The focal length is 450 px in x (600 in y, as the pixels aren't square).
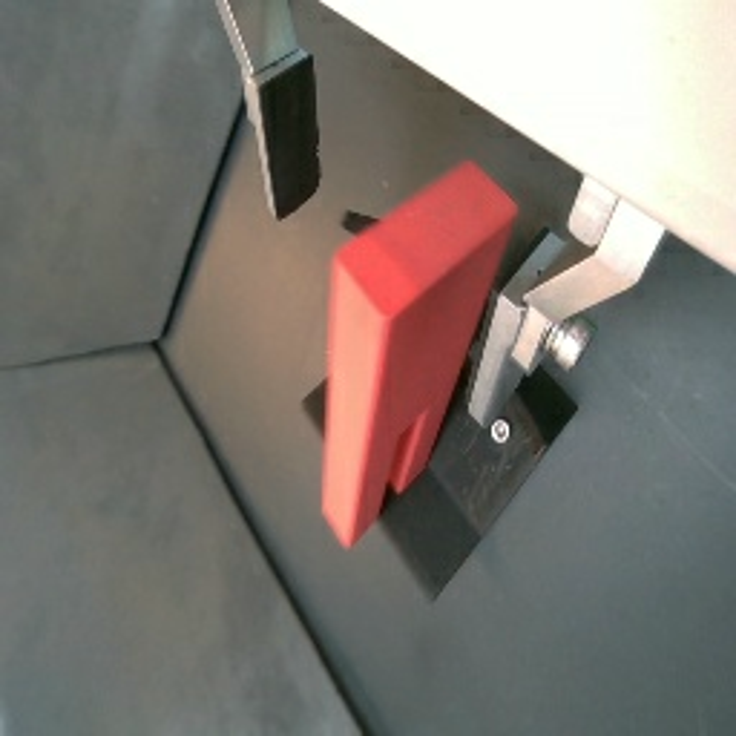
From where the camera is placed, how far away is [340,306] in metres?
0.140

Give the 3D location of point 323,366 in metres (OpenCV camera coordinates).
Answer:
(-0.026, -0.001, 0.324)

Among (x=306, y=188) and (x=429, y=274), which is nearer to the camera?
(x=429, y=274)

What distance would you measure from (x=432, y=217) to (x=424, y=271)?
2.0cm

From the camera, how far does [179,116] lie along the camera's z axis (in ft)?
1.129

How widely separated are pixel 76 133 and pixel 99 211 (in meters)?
0.047

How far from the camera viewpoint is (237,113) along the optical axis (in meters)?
0.351

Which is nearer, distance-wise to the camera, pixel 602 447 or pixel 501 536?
pixel 602 447

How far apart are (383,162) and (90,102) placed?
23.3 cm

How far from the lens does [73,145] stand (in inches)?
13.79

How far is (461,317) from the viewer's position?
0.168 m

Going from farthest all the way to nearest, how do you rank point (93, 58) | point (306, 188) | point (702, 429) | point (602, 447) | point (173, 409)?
point (173, 409) → point (93, 58) → point (602, 447) → point (702, 429) → point (306, 188)

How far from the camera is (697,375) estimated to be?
0.203 meters

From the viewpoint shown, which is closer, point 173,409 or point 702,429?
point 702,429

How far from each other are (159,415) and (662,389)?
1.250 ft

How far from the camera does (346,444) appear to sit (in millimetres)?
185

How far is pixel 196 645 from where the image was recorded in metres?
0.337

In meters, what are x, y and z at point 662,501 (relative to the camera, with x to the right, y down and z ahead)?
(0.146, 0.048, 0.214)

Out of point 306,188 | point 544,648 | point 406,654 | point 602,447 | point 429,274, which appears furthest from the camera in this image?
point 406,654

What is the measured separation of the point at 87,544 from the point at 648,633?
1.299ft

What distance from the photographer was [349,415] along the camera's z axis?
0.559 feet

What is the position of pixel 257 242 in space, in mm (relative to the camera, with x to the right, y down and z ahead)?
(-80, -74, 352)

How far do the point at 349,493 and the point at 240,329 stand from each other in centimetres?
20.0
